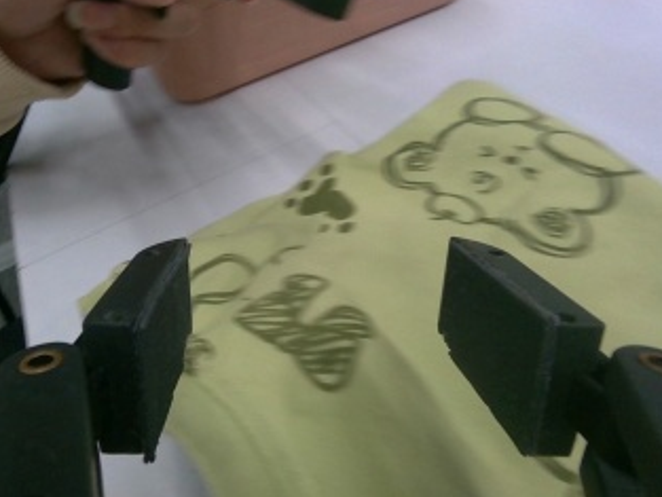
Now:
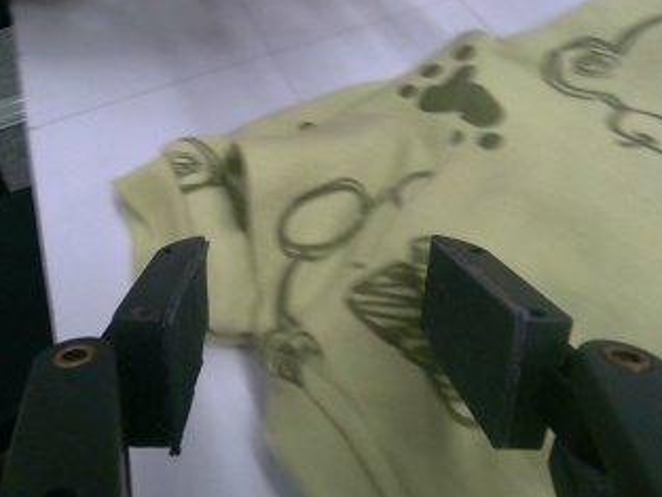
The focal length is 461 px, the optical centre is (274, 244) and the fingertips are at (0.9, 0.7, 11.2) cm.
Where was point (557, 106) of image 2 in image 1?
[392, 197]
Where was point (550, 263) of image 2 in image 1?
[387, 303]
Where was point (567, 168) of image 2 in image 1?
[397, 241]
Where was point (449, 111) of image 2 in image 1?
[318, 212]
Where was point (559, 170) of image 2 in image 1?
[392, 244]
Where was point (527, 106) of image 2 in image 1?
[372, 200]
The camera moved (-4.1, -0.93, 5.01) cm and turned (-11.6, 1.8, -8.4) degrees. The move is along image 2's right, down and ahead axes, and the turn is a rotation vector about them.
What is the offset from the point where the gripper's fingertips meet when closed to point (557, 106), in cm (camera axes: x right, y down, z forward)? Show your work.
Same point in image 1: (392, 197)
Lens distortion: small
With the camera's turn undone = (392, 197) rotated by (11.6, -1.8, 8.4) degrees = (394, 118)
Disparity in x = 394 - 557 = -163 px
Pixels from centre = 394 - 274 = 120 px
Depth = (focal length * move right - pixels from centre * move ahead) / disparity = (461 * (-4.1) - 120 * 5.01) / (-163) = (-1890.1 - 601.2) / (-163) = -2491.3 / (-163) = 15.3 cm
Right of the camera = (x - centre x) * depth / focal length = (557 - 274) * 15.3 / 461 = 9.4 cm
Down from the camera = (y - centre y) * depth / focal length = (106 - 244) * 15.3 / 461 = -4.6 cm
From the fingertips = (right, down, depth) - fingertips = (9.4, -4.6, 15.3) - (0.9, 0.7, 11.2) = (8.5, -5.3, 4.1) cm
Between the fingers? no
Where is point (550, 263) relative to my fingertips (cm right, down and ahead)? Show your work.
Same point in image 1: (387, 303)
Lens distortion: small
With the camera's turn undone = (387, 303) rotated by (11.6, -1.8, 8.4) degrees = (368, 224)
Disparity in x = 368 - 550 = -182 px
Pixels from centre = 368 - 274 = 94 px
Depth = (focal length * move right - pixels from centre * move ahead) / disparity = (461 * (-4.1) - 94 * 5.01) / (-182) = (-1890.1 - 470.94) / (-182) = -2361.04 / (-182) = 13.0 cm
Right of the camera = (x - centre x) * depth / focal length = (550 - 274) * 13.0 / 461 = 7.8 cm
Down from the camera = (y - centre y) * depth / focal length = (263 - 244) * 13.0 / 461 = 0.5 cm
From the fingertips = (right, down, depth) - fingertips = (7.8, 0.5, 13.0) - (0.9, 0.7, 11.2) = (6.9, -0.2, 1.8) cm
Between the fingers? no
